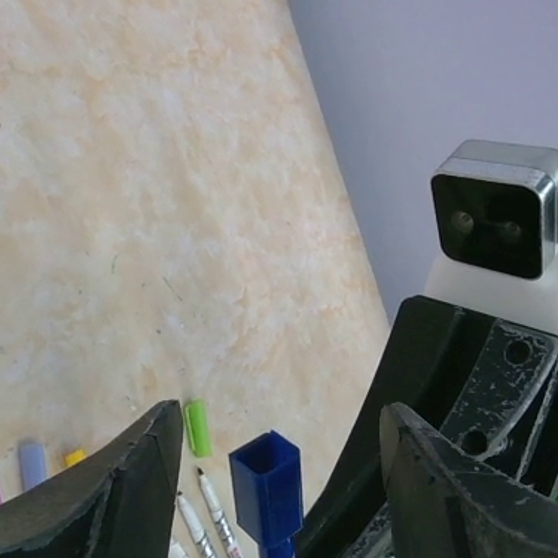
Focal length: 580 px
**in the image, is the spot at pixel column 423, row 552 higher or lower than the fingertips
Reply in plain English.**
The spot at pixel column 423, row 552 is lower in the image.

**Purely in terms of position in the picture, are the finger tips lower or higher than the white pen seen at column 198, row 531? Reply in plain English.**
The finger tips are higher in the picture.

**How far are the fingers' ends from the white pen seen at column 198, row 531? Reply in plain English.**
About 28.9 cm from the white pen seen at column 198, row 531.

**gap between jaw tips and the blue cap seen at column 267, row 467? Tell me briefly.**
approx 1.9 cm

